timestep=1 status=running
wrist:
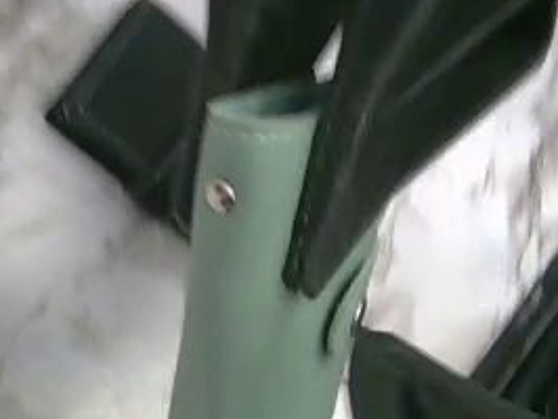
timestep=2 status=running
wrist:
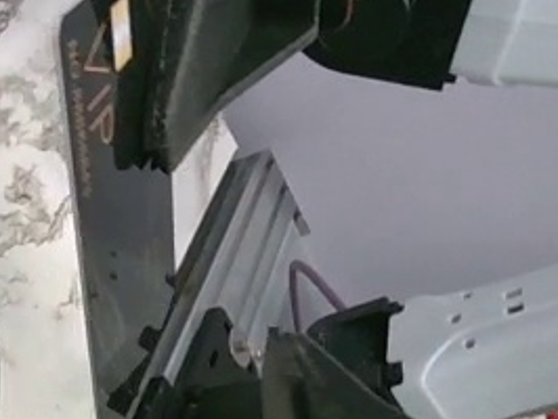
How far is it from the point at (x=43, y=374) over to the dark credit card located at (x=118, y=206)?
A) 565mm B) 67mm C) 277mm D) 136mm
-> C
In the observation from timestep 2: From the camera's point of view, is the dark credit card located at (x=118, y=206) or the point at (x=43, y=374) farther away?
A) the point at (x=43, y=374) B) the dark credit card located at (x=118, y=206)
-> A
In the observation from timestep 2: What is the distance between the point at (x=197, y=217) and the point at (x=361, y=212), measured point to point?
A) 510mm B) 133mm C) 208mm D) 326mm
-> C
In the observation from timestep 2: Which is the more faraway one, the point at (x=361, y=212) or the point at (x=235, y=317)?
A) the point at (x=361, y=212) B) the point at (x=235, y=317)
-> A
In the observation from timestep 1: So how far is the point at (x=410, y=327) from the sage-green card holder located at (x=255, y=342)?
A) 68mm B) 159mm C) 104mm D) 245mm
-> D
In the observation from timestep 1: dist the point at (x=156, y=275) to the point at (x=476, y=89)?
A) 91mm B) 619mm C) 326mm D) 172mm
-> D
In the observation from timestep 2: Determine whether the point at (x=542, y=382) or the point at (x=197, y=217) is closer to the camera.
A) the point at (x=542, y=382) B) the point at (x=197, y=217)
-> A
